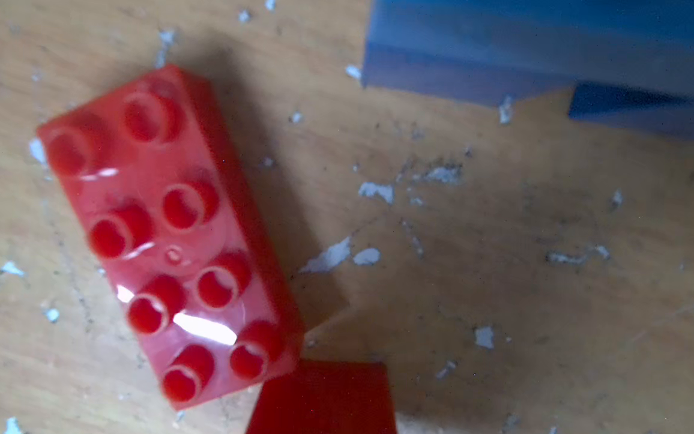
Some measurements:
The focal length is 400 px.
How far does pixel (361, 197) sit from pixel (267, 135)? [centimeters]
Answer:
approximately 2.6 centimetres
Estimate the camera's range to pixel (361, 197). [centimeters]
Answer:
approximately 9.9 centimetres
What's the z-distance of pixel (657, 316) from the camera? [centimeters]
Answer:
approximately 10.4 centimetres
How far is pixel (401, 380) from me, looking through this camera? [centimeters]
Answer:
approximately 10.6 centimetres
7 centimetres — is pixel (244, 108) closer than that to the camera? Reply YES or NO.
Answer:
NO
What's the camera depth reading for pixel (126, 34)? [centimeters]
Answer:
approximately 9.3 centimetres
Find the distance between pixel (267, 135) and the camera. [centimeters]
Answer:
approximately 9.7 centimetres
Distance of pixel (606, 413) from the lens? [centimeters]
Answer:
approximately 10.7 centimetres
